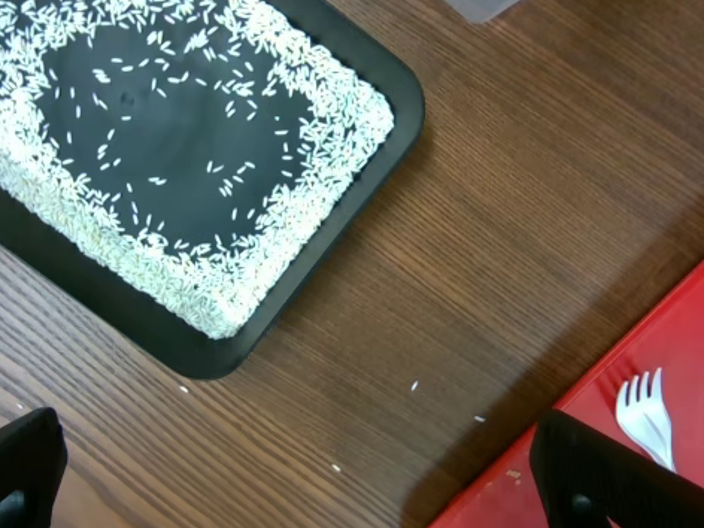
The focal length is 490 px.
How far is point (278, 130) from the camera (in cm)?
25.8
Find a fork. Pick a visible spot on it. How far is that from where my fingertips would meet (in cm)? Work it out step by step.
Where the fingertips would meet: pixel (297, 433), depth ≈ 9.5 cm
Fork: pixel (645, 422), depth ≈ 27.4 cm
Forward = object depth - fingertip depth = 27.4 - 9.5 = 17.9 cm
Right of the fingertips ≈ 19.7 cm
Down from the fingertips ≈ 5.8 cm
Distance = sqrt(forward^2 + right^2 + down^2) = sqrt(17.9^2 + 19.7^2 + 5.8^2) = 27.2 cm
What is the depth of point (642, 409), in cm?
27.3
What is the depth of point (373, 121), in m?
0.254
